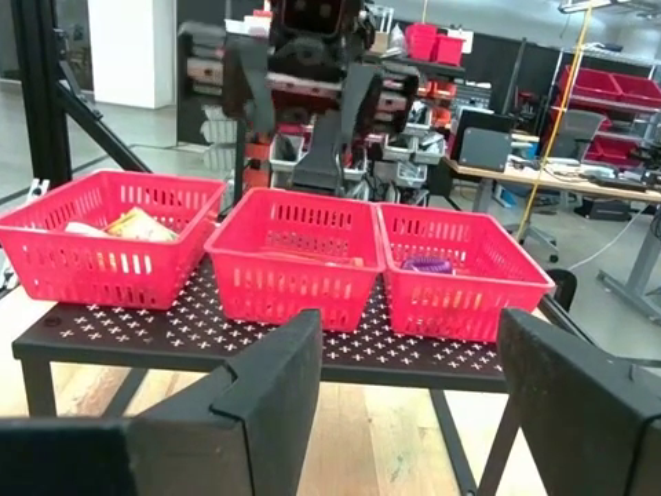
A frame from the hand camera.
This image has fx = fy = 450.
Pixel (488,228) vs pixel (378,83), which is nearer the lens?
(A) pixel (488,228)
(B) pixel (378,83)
(B)

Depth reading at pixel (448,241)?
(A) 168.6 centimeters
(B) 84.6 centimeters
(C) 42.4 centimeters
(C)

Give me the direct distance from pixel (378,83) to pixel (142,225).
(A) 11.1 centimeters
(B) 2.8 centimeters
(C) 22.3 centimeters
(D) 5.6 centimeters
(C)

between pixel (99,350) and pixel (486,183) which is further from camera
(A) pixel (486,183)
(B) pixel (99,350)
(A)

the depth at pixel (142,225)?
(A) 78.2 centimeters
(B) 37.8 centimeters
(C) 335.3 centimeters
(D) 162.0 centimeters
(B)

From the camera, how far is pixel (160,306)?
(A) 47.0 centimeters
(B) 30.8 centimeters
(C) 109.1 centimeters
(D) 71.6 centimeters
(B)

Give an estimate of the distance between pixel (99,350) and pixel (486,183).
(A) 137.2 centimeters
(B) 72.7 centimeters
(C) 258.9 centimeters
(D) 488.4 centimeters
(C)

